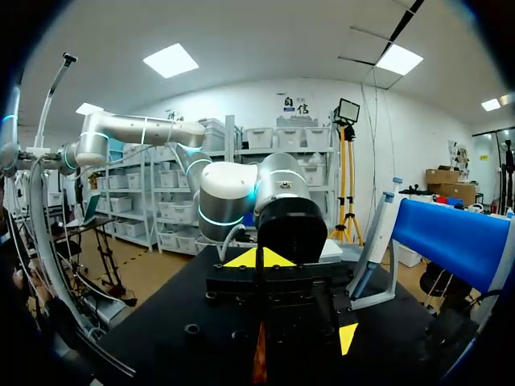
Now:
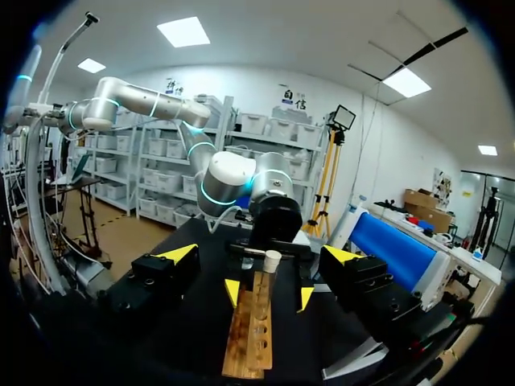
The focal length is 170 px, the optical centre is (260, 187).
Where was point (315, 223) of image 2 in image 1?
[343, 227]
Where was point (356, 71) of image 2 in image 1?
[348, 61]
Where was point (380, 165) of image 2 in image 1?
[395, 152]
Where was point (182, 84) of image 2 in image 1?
[181, 113]
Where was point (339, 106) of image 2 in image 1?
[341, 100]
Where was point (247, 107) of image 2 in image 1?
[251, 123]
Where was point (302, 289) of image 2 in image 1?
[341, 329]
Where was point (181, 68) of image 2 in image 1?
[178, 98]
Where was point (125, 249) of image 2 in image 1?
[147, 284]
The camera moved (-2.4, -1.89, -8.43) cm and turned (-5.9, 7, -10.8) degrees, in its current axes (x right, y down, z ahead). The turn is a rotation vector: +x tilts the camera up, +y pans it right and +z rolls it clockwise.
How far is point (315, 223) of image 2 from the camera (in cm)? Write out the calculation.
Same point in image 1: (343, 227)
Lens distortion: too large to triangulate
Depth ≈ 177.9 cm
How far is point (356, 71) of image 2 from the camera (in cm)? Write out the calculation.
Same point in image 1: (348, 61)
Lens distortion: too large to triangulate
Depth ≈ 166.9 cm
